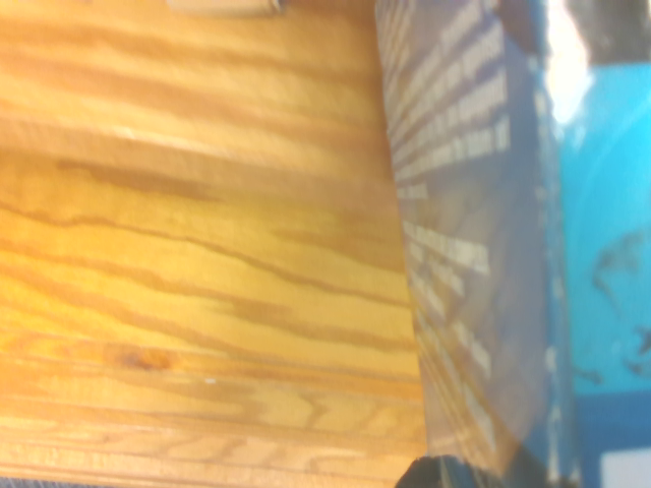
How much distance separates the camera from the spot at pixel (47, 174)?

462 millimeters.

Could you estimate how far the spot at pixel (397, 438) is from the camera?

451 millimeters.

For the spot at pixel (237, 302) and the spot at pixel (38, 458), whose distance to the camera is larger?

The spot at pixel (237, 302).

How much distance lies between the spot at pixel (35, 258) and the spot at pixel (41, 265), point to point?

7 millimeters.

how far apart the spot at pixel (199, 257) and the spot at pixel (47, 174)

128 millimeters.

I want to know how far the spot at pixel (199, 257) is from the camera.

465 millimeters.

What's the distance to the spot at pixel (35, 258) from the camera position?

440 millimeters.

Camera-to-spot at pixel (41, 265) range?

439 millimeters.

